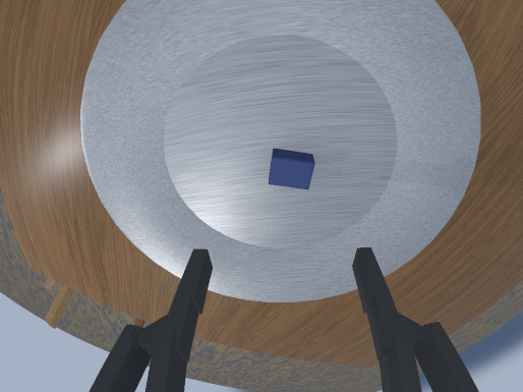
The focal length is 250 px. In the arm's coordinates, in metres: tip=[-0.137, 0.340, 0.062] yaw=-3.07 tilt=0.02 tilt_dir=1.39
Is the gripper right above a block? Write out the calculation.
Block: at (291, 168)
Spot straight below the gripper: (282, 186)
Error right in the image ~ 0.005 m
Error up in the image ~ 0.021 m
Image right, in the arm's axes = (cos(yaw), sin(yaw)) = (cos(-3.07), sin(-3.07)) = (-0.997, -0.072)
Image up, in the arm's axes = (-sin(yaw), cos(yaw)) = (0.072, -0.997)
Move = error right * image right + error up * image up = 0.005 * (-0.997, -0.072) + 0.021 * (0.072, -0.997) = (-0.003, -0.021) m
Goal = tip + move = (-0.137, 0.340) + (-0.003, -0.021) = (-0.140, 0.319) m
Distance to move = sqrt((-0.003)**2 + (-0.021)**2) = 0.021 m
Lined up (within 0.02 m)? 0.021 >= 0.02, so no
